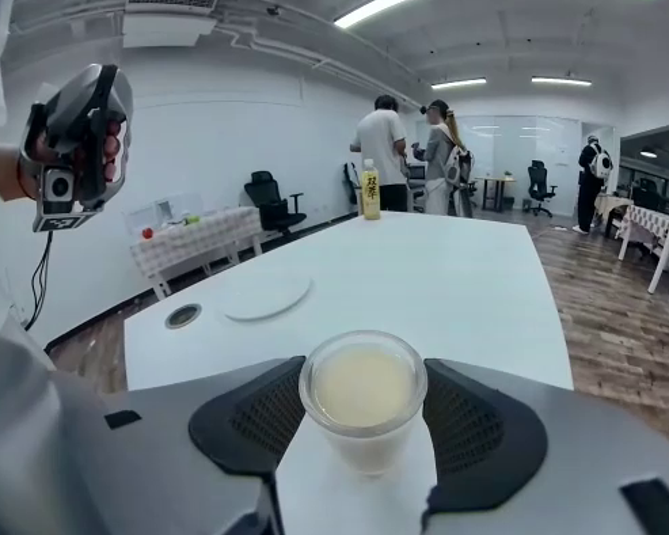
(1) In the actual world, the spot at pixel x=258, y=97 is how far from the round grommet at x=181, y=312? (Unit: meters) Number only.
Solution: 3.14
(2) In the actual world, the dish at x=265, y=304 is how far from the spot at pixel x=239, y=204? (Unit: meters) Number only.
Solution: 2.70
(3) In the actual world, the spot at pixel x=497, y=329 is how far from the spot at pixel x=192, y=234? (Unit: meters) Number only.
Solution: 1.74
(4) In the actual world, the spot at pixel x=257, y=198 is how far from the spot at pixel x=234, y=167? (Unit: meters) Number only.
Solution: 0.50
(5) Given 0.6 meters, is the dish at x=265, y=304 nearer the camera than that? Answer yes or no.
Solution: yes
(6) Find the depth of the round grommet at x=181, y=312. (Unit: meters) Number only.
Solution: 0.30
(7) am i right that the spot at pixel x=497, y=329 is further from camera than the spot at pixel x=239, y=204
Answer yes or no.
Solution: no
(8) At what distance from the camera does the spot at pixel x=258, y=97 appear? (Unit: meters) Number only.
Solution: 2.23
